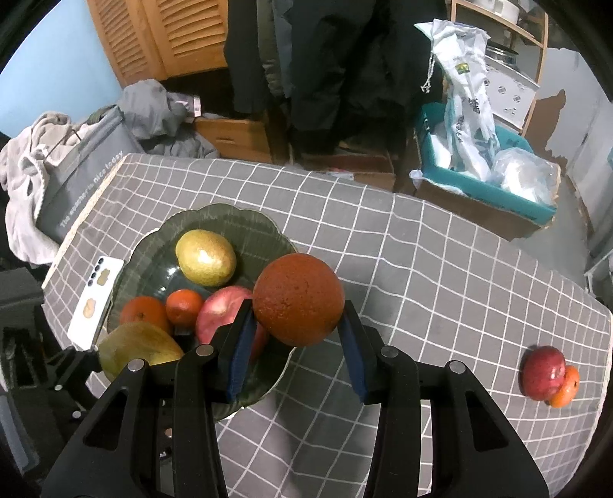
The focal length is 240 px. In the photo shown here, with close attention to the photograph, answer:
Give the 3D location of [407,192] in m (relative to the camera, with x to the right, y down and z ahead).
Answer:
(0.255, -0.126, 0.490)

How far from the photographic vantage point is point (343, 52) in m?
0.336

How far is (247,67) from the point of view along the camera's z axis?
0.432 metres

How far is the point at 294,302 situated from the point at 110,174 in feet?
1.842

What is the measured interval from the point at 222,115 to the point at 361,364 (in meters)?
0.945

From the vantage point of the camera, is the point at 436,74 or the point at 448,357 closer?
the point at 448,357

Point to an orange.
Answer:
(298, 300)

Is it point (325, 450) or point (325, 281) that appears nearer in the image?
point (325, 281)

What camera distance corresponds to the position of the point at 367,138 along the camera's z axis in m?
0.729

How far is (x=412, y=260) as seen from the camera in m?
0.237

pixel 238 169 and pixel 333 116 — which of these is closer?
pixel 238 169

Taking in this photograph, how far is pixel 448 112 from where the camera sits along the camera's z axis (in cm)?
34.8

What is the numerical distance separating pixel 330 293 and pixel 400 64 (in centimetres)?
50.8

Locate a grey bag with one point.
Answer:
(82, 180)

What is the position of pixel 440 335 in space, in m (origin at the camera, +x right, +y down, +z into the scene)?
(0.153, 0.093, 0.205)

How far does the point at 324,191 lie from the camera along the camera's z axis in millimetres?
300

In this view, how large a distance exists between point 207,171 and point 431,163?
15.58 inches

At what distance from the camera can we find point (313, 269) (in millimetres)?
103

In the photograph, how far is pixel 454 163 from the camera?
0.402m
